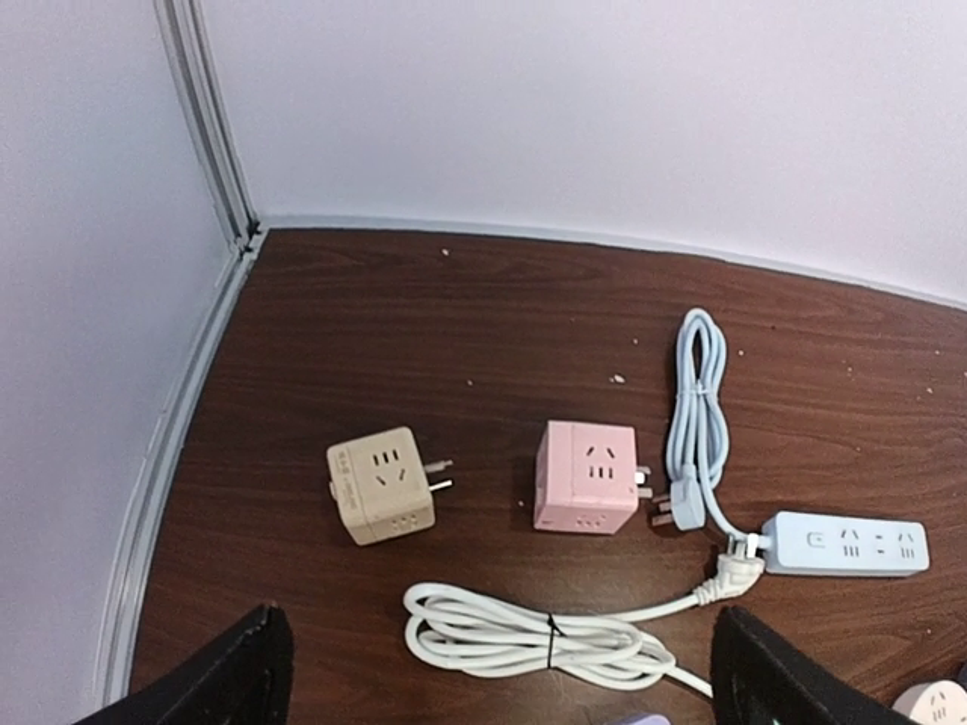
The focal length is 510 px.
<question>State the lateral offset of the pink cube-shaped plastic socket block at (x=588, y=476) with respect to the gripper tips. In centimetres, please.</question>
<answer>Right: 5.4 cm</answer>
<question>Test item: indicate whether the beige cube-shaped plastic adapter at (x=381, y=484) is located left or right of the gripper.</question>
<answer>Left</answer>
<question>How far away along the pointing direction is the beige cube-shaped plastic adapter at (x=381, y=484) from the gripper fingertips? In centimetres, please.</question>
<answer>18.4 cm</answer>
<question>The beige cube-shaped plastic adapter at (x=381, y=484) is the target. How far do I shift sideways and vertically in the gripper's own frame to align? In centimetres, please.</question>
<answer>Left: 7.4 cm, down: 9.7 cm</answer>
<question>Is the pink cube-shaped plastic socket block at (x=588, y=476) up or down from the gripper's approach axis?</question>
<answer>Down</answer>
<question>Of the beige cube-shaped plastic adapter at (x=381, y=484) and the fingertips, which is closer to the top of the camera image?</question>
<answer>The beige cube-shaped plastic adapter at (x=381, y=484)</answer>
